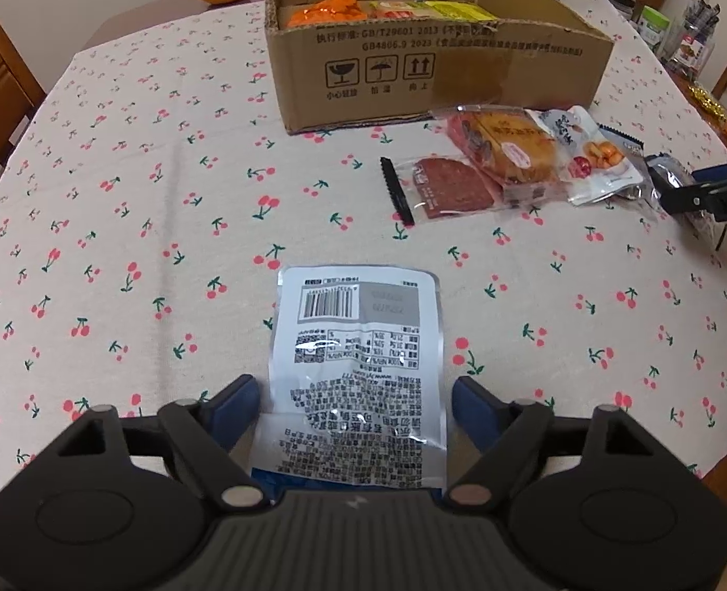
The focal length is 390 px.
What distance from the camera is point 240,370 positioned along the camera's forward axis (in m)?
0.163

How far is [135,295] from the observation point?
18.1 centimetres

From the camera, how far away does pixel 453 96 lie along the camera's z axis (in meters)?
0.237

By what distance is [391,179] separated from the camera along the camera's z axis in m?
0.217

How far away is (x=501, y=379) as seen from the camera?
0.165m

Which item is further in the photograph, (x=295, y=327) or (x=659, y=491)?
(x=295, y=327)

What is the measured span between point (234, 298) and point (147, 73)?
297 mm

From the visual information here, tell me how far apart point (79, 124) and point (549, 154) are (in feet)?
1.272

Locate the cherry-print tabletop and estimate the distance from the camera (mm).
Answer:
(116, 190), 218 mm

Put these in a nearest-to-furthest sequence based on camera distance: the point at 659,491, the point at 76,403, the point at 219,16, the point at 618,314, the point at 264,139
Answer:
1. the point at 659,491
2. the point at 76,403
3. the point at 618,314
4. the point at 264,139
5. the point at 219,16

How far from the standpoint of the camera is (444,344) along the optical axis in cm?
17.3

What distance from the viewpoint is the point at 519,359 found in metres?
0.170

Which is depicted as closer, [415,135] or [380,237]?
[380,237]

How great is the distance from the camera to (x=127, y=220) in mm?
205

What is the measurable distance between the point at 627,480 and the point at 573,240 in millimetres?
182

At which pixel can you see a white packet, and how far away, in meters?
(355, 372), 0.162 meters

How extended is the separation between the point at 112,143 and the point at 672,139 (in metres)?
0.517

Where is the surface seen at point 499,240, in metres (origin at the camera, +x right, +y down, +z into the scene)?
(0.075, -0.030, 0.202)

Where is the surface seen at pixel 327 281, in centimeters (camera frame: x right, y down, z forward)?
(-1.7, -0.7, 18.6)
